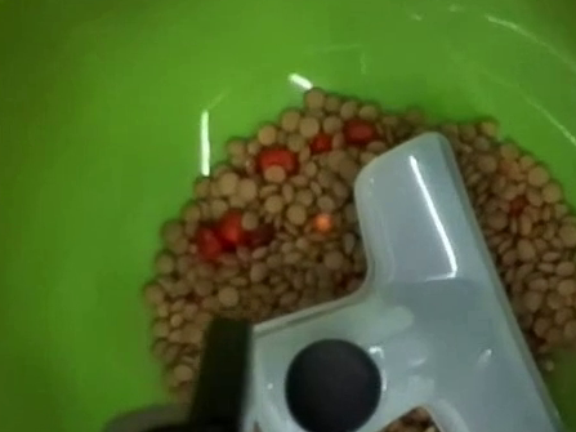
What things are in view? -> A bowl holding many small round brown pieces and a few red ones, with pale grey and black gripper parts in front.
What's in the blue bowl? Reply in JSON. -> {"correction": "the bowl is green, not blue", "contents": "small brown lentil-like pieces and some red pieces"}
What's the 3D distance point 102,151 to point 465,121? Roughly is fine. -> About 9 centimeters apart.
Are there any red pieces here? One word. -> Yes
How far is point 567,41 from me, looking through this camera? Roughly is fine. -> It's about 22 centimeters away.
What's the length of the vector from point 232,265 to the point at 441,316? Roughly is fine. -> About 6 centimeters, straight-line.
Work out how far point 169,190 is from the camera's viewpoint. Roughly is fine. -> It's roughly 25 centimeters from the lens.
